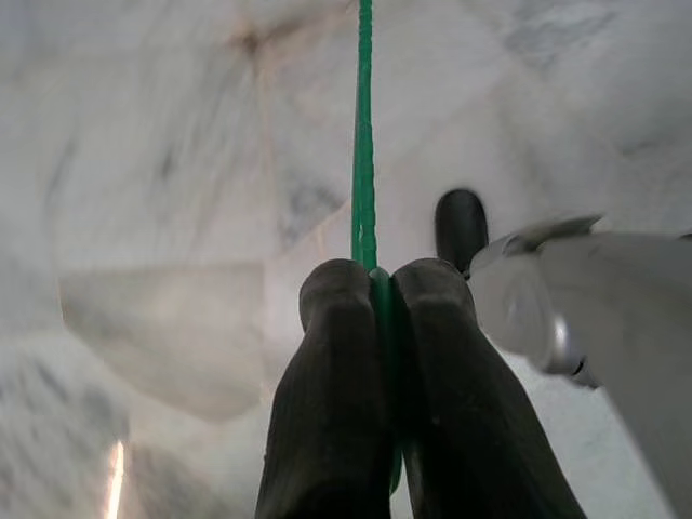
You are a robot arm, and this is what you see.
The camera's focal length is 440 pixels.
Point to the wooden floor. Not in view
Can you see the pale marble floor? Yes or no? Yes
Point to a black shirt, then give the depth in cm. Not in this picture
